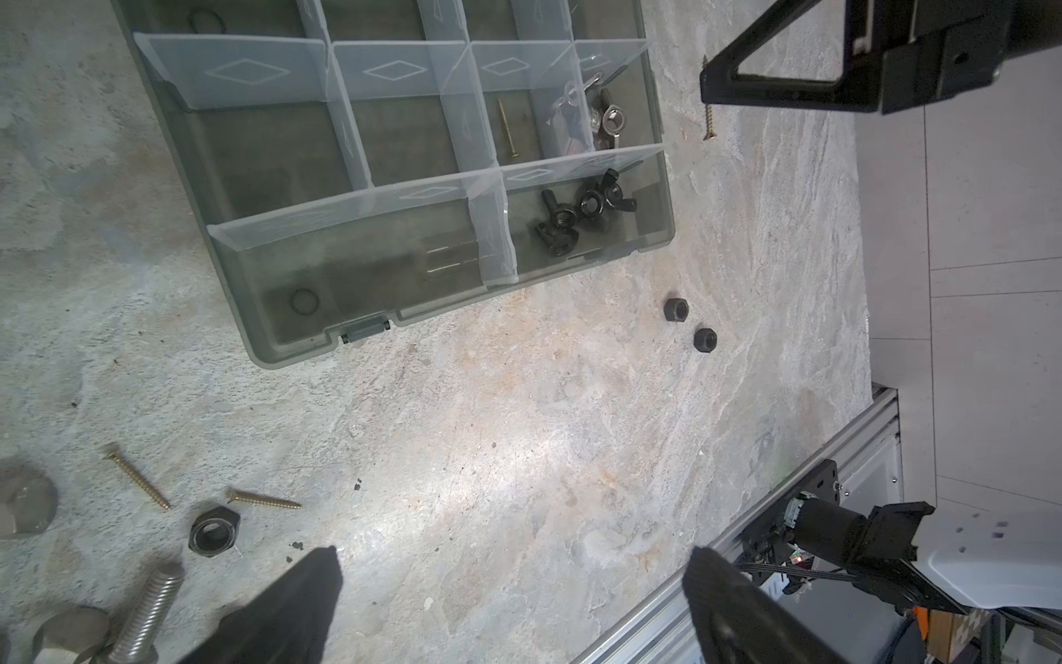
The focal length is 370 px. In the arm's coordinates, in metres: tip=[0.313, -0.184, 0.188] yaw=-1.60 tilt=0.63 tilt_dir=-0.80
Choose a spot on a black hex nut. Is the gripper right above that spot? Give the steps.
Black hex nut: at (212, 538)
Spot straight below the gripper: (389, 425)
Gap right in the picture ≈ -0.099 m
Gap up in the picture ≈ -0.052 m
Picture right, in the arm's axes = (cos(yaw), sin(yaw)) = (cos(-1.60), sin(-1.60)) = (-0.029, -1.000)
Picture up, in the arm's axes = (-sin(yaw), cos(yaw)) = (1.000, -0.029)
Move = gap right × picture right + gap up × picture up = -0.099 × (-0.029, -1.000) + (-0.052) × (1.000, -0.029) = (-0.049, 0.101) m
Target = tip + move = (0.313, -0.184) + (-0.049, 0.101) = (0.264, -0.083) m
Length of the move = √((-0.049)² + 0.101²) = 0.112 m
Lined up (within 0.02 m)? 0.112 ≥ 0.02, so no
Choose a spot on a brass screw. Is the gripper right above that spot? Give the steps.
Brass screw: at (130, 471)
Spot straight below the gripper: (389, 425)
Gap right in the picture ≈ -0.132 m
Gap up in the picture ≈ -0.010 m
Picture right, in the arm's axes = (cos(yaw), sin(yaw)) = (cos(-1.60), sin(-1.60)) = (-0.029, -1.000)
Picture up, in the arm's axes = (-sin(yaw), cos(yaw)) = (1.000, -0.029)
Move = gap right × picture right + gap up × picture up = -0.132 × (-0.029, -1.000) + (-0.010) × (1.000, -0.029) = (-0.006, 0.132) m
Target = tip + move = (0.313, -0.184) + (-0.006, 0.132) = (0.307, -0.052) m
Length of the move = √((-0.006)² + 0.132²) = 0.132 m
Lined up (within 0.02 m)? 0.132 ≥ 0.02, so no
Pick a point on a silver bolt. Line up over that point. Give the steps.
Silver bolt: at (160, 600)
Spot straight below the gripper: (389, 425)
Gap right in the picture ≈ -0.119 m
Gap up in the picture ≈ -0.074 m
Picture right, in the arm's axes = (cos(yaw), sin(yaw)) = (cos(-1.60), sin(-1.60)) = (-0.029, -1.000)
Picture up, in the arm's axes = (-sin(yaw), cos(yaw)) = (1.000, -0.029)
Move = gap right × picture right + gap up × picture up = -0.119 × (-0.029, -1.000) + (-0.074) × (1.000, -0.029) = (-0.071, 0.121) m
Target = tip + move = (0.313, -0.184) + (-0.071, 0.121) = (0.242, -0.063) m
Length of the move = √((-0.071)² + 0.121²) = 0.140 m
Lined up before moving (within 0.02 m)? 0.140 ≥ 0.02, so no
